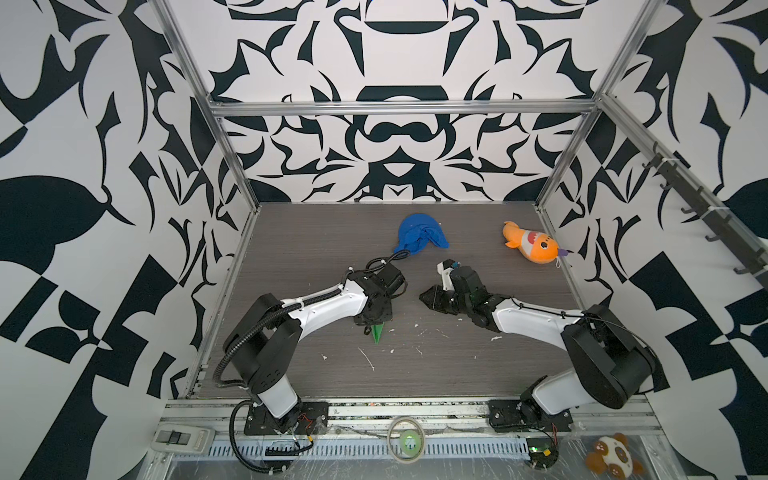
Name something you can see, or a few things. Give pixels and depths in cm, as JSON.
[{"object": "brown white plush toy", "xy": [612, 455], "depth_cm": 68.2}, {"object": "orange fish plush toy", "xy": [539, 247], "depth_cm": 99.8}, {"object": "white tape roll", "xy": [389, 445], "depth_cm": 70.3}, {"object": "small black electronics box", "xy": [543, 453], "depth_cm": 71.6}]
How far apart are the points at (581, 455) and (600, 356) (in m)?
0.441
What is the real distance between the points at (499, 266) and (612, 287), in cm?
32.2
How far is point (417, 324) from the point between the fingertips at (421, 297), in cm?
8.5
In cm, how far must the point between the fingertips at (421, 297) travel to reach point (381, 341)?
17.2
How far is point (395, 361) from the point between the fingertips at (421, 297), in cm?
19.6
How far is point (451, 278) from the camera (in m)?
0.739
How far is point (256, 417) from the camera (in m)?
0.750
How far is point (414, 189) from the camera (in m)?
1.243
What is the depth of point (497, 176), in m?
1.200
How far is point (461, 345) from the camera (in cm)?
87.7
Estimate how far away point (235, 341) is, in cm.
46.9
